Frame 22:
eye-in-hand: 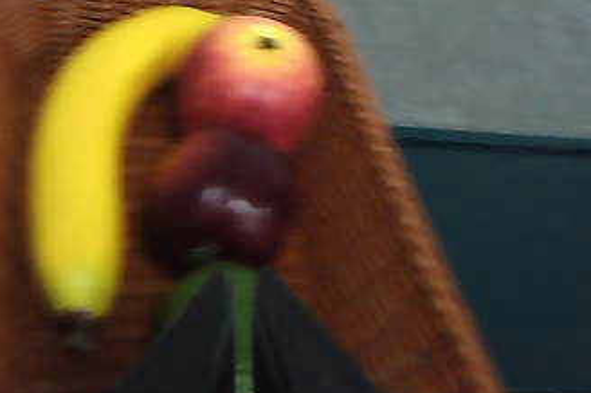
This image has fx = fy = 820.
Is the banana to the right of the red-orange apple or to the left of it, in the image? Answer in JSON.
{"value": "left"}
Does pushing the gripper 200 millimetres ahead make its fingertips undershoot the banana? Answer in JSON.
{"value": true}
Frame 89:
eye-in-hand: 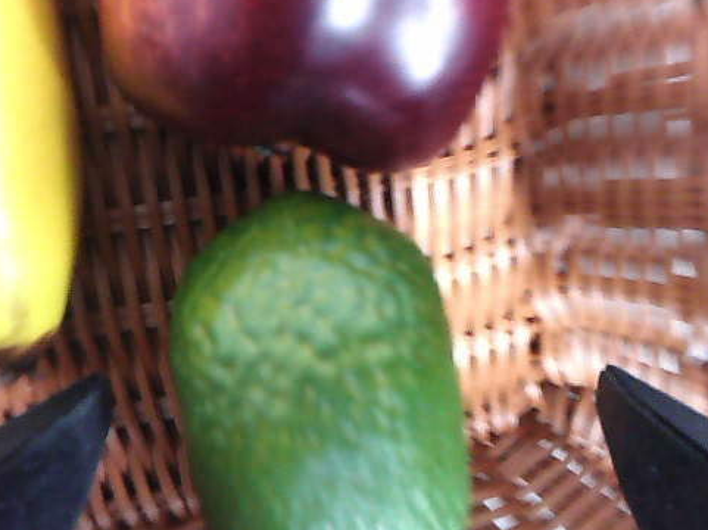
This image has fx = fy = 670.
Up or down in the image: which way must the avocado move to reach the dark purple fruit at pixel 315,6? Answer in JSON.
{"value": "up"}
